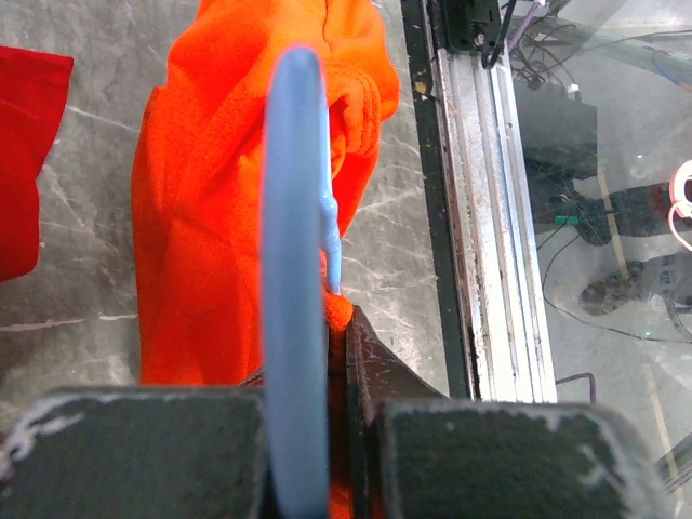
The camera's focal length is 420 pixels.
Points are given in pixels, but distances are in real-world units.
From point x=631, y=70 to point x=68, y=71 it is 25.9 in.
Point x=585, y=265 is at a depth of 22.2 in.
The 3D distance between point x=585, y=265 and point x=470, y=279 comes to 8.7 in.
